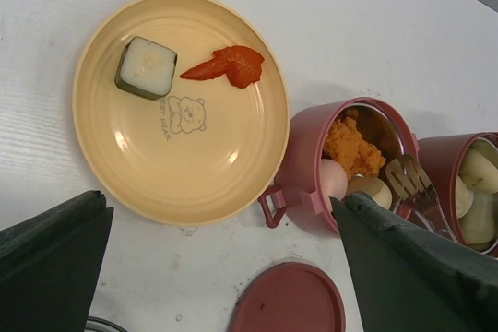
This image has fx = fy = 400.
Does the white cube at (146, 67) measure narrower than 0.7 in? No
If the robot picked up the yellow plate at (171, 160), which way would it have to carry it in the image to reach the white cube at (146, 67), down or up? Up
